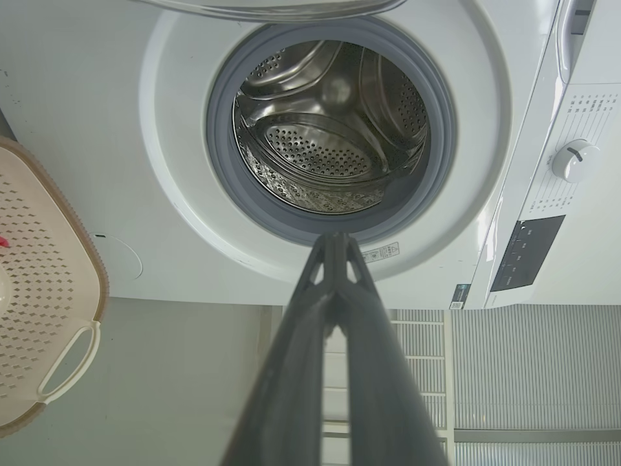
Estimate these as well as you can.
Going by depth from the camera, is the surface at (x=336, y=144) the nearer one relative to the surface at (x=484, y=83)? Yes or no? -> no
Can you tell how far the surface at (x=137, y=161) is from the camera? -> about 47.6 cm
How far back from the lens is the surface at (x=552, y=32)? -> about 31.0 cm
